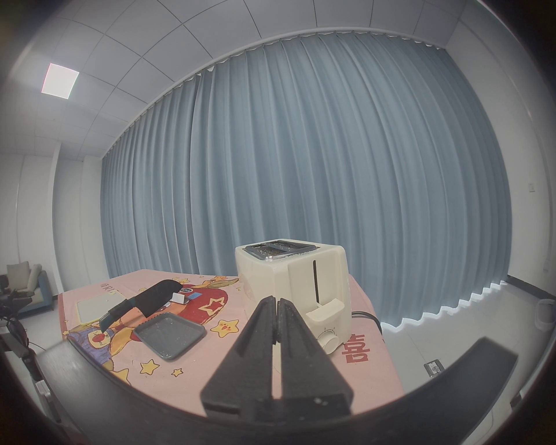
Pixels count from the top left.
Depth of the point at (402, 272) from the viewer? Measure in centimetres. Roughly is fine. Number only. 85
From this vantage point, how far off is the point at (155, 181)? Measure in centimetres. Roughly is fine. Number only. 137
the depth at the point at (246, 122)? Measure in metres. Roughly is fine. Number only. 1.07
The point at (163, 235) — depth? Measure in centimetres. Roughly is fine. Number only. 139
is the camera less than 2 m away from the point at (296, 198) yes
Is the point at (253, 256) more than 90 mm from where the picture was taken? yes
